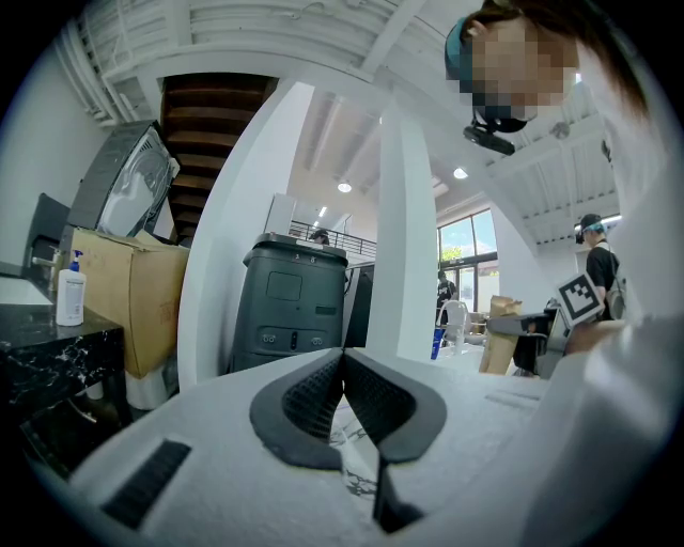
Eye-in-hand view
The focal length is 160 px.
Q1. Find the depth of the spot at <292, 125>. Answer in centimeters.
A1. 139.6 centimeters

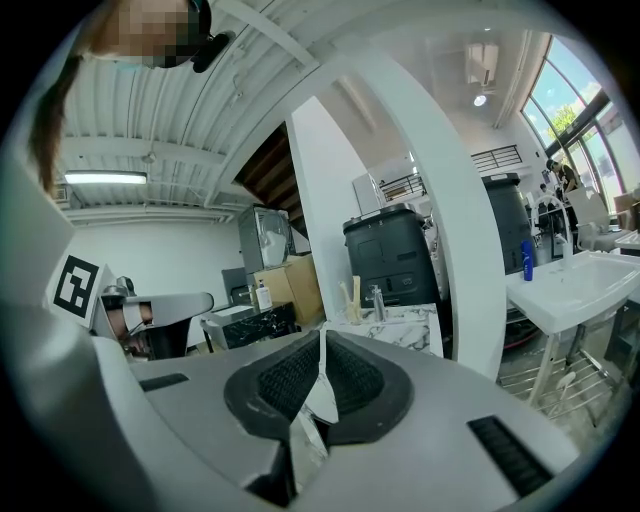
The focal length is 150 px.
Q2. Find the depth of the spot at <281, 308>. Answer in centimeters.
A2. 99.2 centimeters

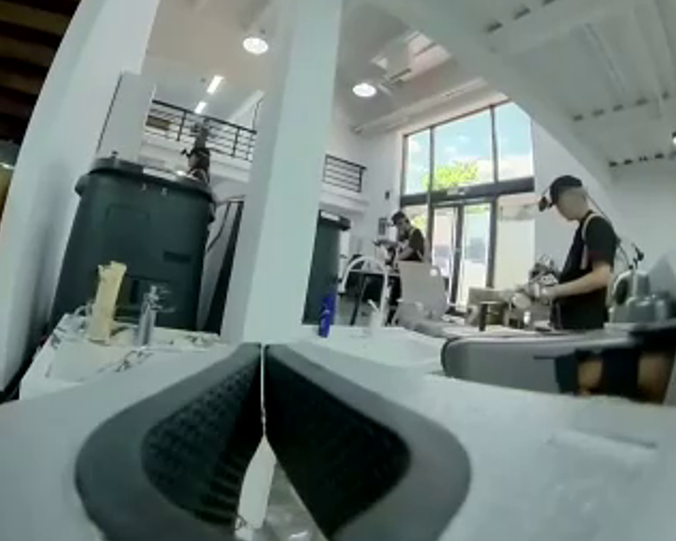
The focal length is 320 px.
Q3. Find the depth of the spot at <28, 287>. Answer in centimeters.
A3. 92.5 centimeters

